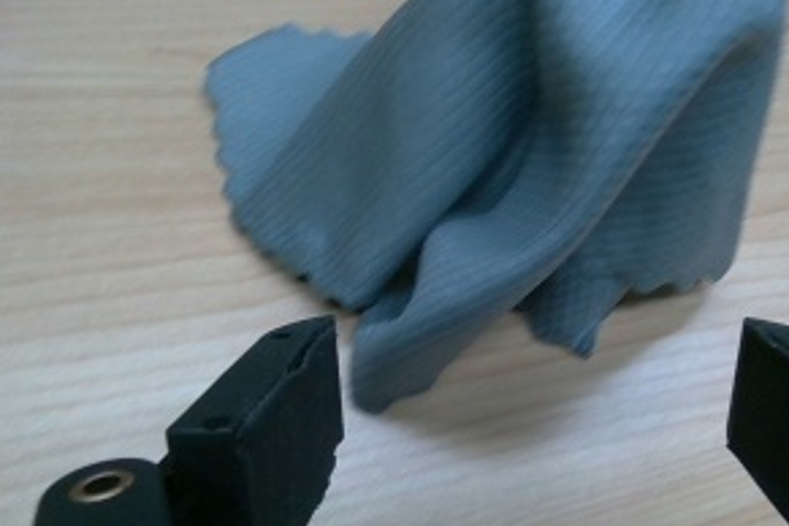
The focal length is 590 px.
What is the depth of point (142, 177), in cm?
16.8
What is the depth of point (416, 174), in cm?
12.7
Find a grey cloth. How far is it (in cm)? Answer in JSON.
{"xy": [489, 158], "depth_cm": 12.5}
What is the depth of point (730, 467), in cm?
14.1
